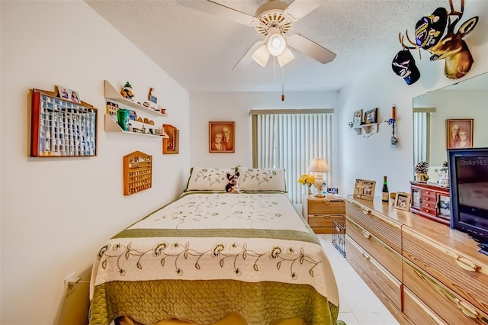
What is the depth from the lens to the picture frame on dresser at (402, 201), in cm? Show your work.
Opposite edges: (402, 192), (402, 210)
Real size parallel to the image plane ≈ 15.1 cm
Size in pixels = 210 - 192 = 18 px
Focal length ≈ 210 px
Depth = focal length · real size / size in pixels = 210 · 15.1 / 18 = 176.2 cm
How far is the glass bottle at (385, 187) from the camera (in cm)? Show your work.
Opposite edges: (385, 175), (385, 202)
Real size parallel to the image plane ≈ 25.4 cm
Size in pixels = 202 - 175 = 27 px
Depth = focal length · real size / size in pixels = 210 · 25.4 / 27 = 197.6 cm
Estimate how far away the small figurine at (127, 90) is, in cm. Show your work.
Opposite edges: (127, 81), (131, 100)
Real size parallel to the image plane ≈ 17.5 cm
Size in pixels = √((131 - 127)² + (100 - 81)²) = 19 px
Depth = focal length · real size / size in pixels = 210 · 17.5 / 19 = 193.4 cm
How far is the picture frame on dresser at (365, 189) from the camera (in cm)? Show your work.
Opposite edges: (354, 188), (374, 191)
Real size parallel to the image plane ≈ 21.3 cm
Size in pixels = √((374 - 354)² + (191 - 188)²) = 20 px
Depth = focal length · real size / size in pixels = 210 · 21.3 / 20 = 223.7 cm
